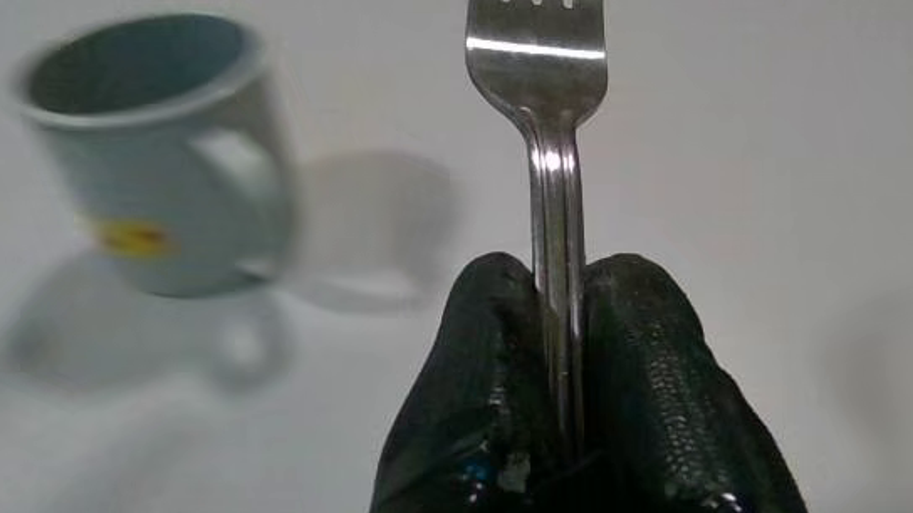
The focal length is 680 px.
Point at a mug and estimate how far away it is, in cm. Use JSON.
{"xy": [213, 166], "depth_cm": 21.8}
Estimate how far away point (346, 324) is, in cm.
23.2
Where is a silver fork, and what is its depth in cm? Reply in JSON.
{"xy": [534, 52], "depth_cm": 12.1}
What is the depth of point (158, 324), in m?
0.231
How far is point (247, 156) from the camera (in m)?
0.224
